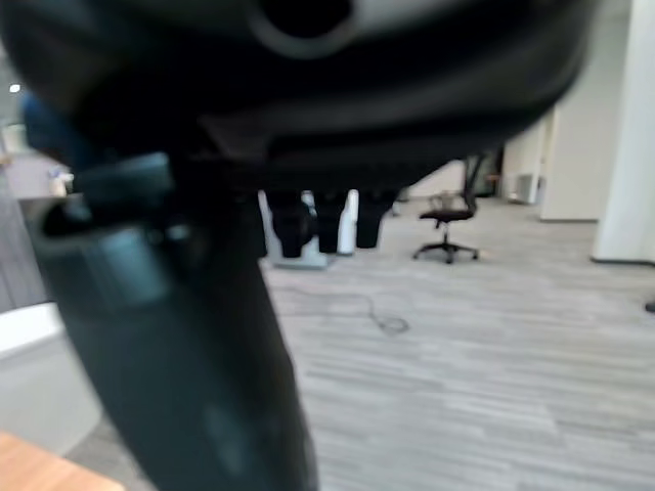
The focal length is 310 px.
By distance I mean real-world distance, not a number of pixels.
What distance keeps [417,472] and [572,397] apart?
0.618 metres

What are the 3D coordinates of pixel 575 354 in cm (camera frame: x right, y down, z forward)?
(100.7, 39.5, 123.6)

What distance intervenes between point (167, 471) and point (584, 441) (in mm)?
1204

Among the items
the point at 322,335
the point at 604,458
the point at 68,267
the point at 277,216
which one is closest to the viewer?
the point at 68,267

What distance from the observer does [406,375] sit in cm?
120.6

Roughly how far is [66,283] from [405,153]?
0.072 m

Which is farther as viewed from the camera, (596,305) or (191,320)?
(596,305)

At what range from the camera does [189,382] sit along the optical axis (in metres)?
0.070

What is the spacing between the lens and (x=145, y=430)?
0.239 ft

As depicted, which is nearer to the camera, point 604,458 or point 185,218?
point 185,218

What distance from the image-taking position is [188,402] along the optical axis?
0.233ft

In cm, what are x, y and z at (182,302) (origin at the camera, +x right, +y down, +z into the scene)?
(-3.1, 1.0, 6.6)

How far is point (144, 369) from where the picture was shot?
6.7cm

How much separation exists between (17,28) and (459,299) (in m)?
1.983

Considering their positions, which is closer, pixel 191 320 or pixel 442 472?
pixel 191 320

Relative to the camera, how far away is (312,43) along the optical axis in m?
0.042

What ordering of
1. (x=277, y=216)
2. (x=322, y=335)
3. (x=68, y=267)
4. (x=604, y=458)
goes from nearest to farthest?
(x=68, y=267) < (x=277, y=216) < (x=604, y=458) < (x=322, y=335)

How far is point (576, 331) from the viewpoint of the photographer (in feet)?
4.543

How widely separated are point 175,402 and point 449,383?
1.262 meters

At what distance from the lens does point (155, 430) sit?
7.2cm

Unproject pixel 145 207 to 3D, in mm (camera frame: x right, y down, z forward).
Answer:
(-36, -10, 62)

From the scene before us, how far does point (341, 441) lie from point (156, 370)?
103.4 centimetres

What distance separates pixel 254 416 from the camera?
0.080 metres
